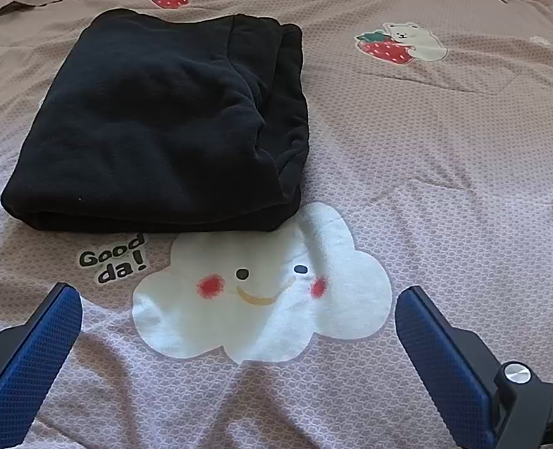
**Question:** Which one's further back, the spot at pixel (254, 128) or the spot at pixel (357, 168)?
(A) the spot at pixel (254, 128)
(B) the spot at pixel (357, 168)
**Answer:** (B)

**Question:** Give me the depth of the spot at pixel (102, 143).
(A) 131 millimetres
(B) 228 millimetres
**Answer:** (B)

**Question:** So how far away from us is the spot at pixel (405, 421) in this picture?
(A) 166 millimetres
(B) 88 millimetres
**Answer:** (A)

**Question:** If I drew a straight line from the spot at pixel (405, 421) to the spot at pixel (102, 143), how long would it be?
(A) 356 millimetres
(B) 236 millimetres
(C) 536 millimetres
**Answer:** (B)

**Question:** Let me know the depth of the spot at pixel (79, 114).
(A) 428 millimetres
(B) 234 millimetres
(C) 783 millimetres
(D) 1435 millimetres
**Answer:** (B)

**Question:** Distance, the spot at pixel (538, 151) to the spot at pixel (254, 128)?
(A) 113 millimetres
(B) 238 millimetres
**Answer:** (B)

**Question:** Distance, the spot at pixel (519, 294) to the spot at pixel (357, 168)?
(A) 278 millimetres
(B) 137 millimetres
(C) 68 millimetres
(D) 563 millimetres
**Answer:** (B)

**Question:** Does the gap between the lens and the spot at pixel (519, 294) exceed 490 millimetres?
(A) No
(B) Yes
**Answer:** (A)

